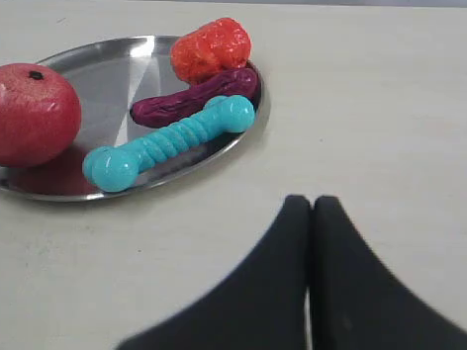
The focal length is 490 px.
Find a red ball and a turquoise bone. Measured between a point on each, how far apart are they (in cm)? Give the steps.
Red ball: pixel (30, 113), depth: about 36.5 cm
Turquoise bone: pixel (168, 143), depth: about 38.8 cm
Gap in the image plane: about 9.9 cm
Depth gap = 38.8 - 36.5 = 2.3 cm
Straight-line distance = sqrt(gap in the image plane^2 + depth gap^2) = sqrt(9.9^2 + 2.3^2) = 10.2 cm
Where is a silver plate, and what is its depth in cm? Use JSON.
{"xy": [115, 54], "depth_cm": 54.9}
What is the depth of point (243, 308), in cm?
6.8
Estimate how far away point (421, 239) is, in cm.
33.9
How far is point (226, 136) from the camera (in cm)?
42.0
